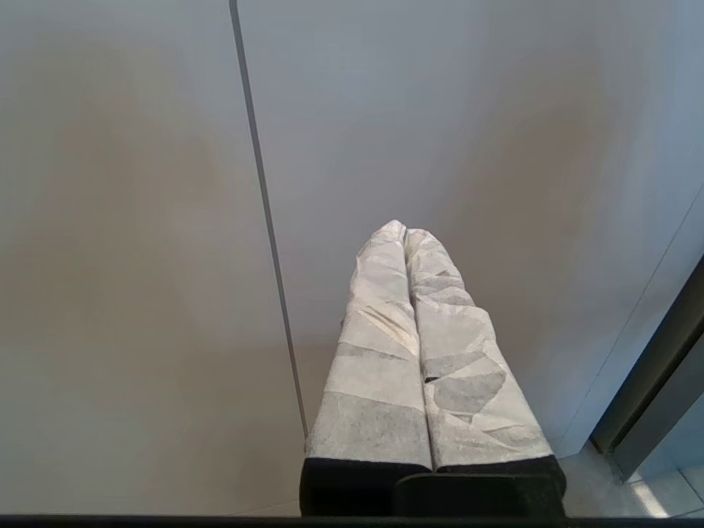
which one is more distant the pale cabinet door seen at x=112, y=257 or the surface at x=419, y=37 The pale cabinet door seen at x=112, y=257.
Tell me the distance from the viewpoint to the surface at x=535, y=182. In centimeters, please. Depth: 44.3 centimeters.
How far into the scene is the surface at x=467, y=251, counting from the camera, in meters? Its depth is about 0.483 meters.
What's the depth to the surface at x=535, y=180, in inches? Its depth is about 17.4 inches.
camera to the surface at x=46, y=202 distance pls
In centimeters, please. 35.3 centimeters from the camera.
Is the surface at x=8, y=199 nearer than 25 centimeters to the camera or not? No.
